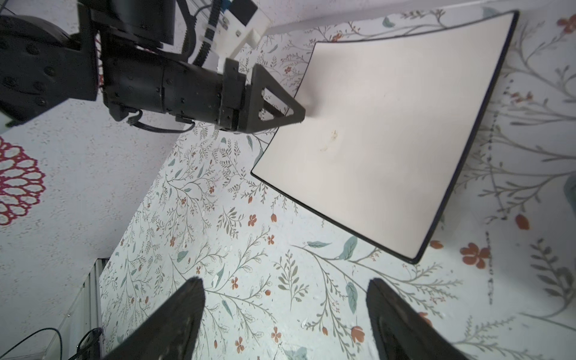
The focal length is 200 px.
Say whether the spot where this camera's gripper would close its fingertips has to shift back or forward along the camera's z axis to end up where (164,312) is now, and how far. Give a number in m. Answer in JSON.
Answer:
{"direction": "back", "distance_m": 0.024}

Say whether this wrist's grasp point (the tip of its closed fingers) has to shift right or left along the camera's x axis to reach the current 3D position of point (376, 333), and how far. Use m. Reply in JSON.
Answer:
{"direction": "right", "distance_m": 0.040}

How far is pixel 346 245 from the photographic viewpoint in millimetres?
206

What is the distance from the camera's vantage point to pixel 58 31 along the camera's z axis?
0.542 ft

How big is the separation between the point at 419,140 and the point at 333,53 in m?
0.17

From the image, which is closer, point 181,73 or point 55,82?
point 55,82

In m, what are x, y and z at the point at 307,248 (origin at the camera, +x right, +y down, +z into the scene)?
(0.024, 0.078, 0.228)

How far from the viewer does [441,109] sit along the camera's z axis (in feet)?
0.63

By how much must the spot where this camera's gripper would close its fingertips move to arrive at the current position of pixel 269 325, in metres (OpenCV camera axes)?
(-0.017, 0.106, 0.129)

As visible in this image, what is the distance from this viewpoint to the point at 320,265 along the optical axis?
21.4cm

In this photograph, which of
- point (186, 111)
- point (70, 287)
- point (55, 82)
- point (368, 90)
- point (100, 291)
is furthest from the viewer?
point (70, 287)

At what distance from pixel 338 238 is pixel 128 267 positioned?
0.51 m

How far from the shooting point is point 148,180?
0.62 m

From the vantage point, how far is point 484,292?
142 mm

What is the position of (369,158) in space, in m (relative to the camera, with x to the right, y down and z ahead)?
(0.092, -0.017, 0.222)

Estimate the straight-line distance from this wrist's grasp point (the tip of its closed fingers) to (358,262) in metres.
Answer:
0.12

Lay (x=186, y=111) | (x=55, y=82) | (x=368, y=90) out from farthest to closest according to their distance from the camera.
(x=368, y=90)
(x=186, y=111)
(x=55, y=82)

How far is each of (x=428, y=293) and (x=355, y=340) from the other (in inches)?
2.82

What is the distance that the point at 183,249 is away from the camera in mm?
363

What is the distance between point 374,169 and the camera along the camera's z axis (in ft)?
0.70

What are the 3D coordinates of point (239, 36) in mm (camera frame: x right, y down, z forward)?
(-53, -150, 233)

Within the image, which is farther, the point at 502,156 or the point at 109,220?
the point at 109,220

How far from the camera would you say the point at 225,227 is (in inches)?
12.60

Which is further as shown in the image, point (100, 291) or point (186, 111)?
point (100, 291)

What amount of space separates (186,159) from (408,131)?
454 mm

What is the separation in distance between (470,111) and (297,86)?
23.3 centimetres

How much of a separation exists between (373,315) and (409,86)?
0.22 metres
